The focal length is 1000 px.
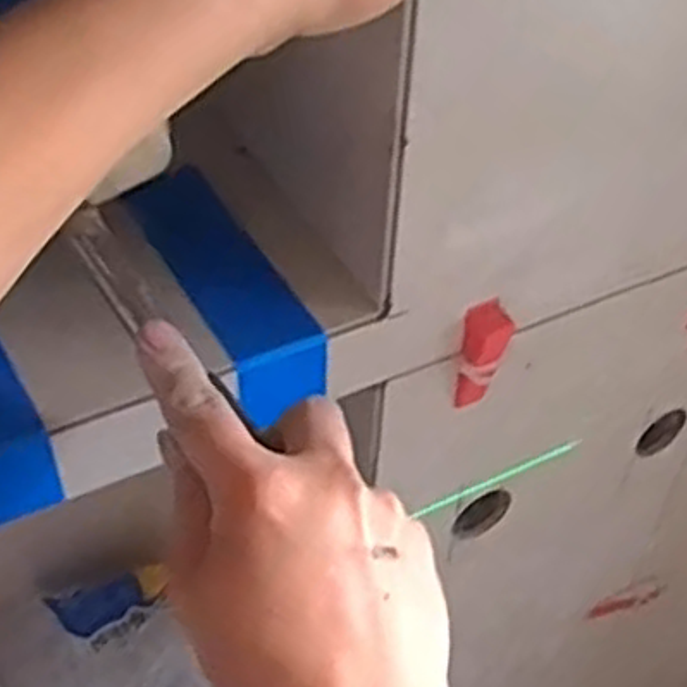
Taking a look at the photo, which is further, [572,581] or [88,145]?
[572,581]

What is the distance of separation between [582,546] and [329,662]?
1.627ft

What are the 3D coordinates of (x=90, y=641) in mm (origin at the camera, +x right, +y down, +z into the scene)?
(-189, 224, 746)

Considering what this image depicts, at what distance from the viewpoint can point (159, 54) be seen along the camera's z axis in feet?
0.89

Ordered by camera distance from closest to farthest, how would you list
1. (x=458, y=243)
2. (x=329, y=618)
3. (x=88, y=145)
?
(x=88, y=145), (x=329, y=618), (x=458, y=243)

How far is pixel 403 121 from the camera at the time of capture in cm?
39.8

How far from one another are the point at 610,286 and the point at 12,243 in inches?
13.78

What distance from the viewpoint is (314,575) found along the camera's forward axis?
304 mm

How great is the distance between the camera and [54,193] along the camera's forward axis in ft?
0.89

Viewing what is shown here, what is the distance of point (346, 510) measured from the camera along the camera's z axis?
1.049ft

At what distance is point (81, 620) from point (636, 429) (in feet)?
1.43

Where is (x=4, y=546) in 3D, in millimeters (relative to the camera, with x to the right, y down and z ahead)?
(-271, 164, 807)

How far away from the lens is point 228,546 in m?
0.31

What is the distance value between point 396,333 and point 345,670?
203 millimetres

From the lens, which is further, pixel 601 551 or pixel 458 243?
pixel 601 551

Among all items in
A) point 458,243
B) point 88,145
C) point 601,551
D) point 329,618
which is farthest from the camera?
point 601,551

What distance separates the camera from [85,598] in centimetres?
76.8

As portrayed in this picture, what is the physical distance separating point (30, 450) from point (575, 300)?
0.28m

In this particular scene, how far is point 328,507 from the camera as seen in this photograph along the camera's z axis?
0.32 meters

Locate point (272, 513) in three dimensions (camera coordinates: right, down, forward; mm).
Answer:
(-22, 53, 308)

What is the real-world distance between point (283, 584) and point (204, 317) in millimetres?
181

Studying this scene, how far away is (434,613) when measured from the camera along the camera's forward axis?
33.5 cm
